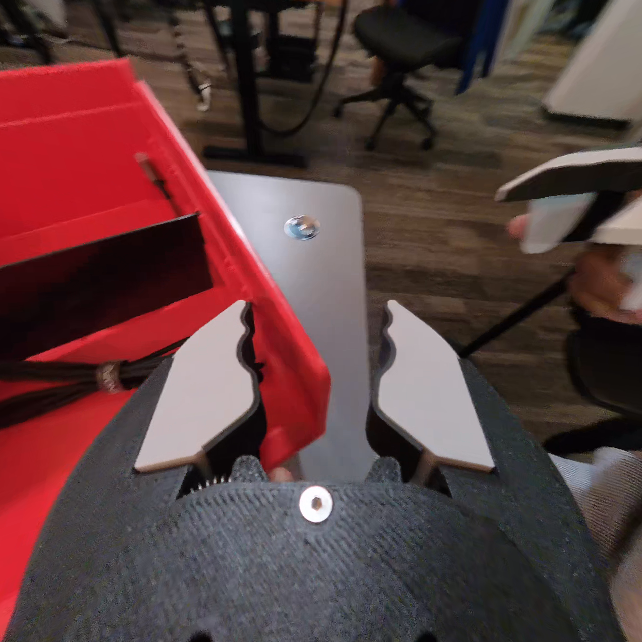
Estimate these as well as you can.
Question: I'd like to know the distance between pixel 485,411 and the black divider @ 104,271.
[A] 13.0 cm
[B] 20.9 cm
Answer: B

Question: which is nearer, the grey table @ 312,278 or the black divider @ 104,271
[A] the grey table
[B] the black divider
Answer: B

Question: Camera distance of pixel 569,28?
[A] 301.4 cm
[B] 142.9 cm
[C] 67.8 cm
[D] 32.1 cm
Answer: A

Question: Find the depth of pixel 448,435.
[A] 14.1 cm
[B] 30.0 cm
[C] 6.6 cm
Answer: C

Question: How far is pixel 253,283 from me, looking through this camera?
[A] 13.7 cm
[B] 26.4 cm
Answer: A

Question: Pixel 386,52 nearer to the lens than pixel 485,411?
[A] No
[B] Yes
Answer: A

